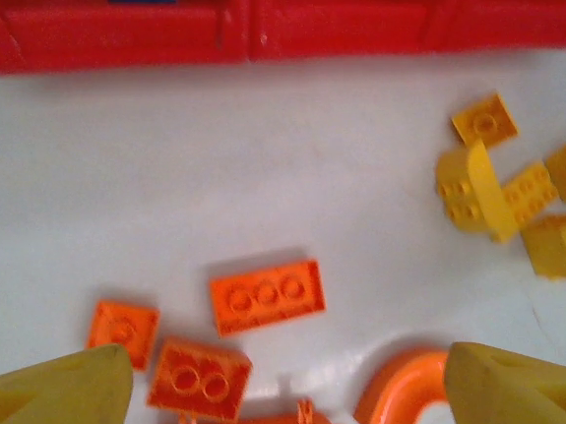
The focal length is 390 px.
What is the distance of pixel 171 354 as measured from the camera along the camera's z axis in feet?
0.640

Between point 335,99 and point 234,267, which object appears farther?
point 335,99

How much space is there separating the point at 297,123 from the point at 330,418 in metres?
0.185

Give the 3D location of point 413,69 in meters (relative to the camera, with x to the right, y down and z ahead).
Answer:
(0.091, -0.099, 0.269)

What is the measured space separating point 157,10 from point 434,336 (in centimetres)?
25.4

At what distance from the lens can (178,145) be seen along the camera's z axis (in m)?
0.221

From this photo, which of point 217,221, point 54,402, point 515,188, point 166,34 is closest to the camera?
point 54,402

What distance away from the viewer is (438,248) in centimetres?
26.6

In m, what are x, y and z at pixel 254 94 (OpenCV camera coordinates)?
(-0.017, -0.071, 0.235)

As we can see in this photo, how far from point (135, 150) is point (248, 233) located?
0.079 metres

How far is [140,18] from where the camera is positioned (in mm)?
176

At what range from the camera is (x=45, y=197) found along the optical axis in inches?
7.87

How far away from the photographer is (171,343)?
19.2 cm

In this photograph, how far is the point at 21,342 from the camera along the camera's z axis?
0.192m

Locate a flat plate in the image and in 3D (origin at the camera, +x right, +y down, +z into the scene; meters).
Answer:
(267, 296), at (-0.009, 0.048, 0.221)

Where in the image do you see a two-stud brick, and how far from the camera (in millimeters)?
(199,381), 195 millimeters

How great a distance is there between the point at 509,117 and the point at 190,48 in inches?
7.98

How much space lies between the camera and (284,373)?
9.06 inches

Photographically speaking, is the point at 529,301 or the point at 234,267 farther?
the point at 529,301
